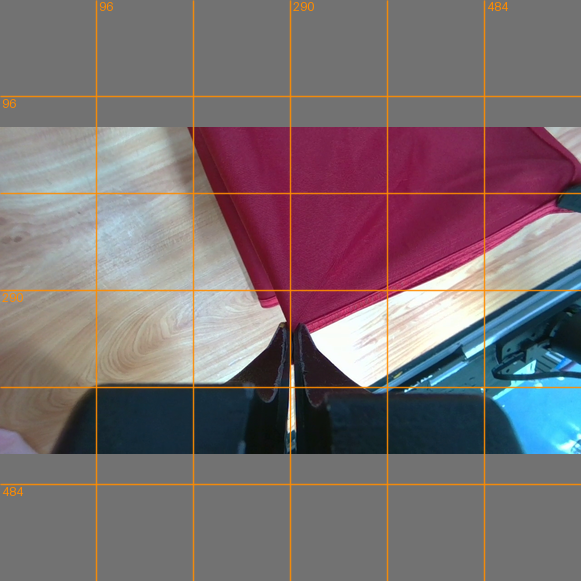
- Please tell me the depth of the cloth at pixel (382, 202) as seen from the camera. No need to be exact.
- Depth: 19cm.
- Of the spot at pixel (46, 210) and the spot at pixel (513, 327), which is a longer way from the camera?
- The farther one is the spot at pixel (513, 327).
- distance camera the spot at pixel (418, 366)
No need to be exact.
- Looks like 34cm.
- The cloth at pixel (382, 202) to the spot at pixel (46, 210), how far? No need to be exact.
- About 20cm apart.
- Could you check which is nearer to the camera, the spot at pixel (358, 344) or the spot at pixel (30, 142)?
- The spot at pixel (30, 142) is the nearer one.
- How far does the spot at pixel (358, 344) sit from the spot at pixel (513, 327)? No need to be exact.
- 23cm
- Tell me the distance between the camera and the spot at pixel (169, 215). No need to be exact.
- Approximately 19cm.
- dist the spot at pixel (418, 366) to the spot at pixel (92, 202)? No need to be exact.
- Looks like 35cm.
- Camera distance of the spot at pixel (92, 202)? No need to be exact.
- Approximately 17cm.
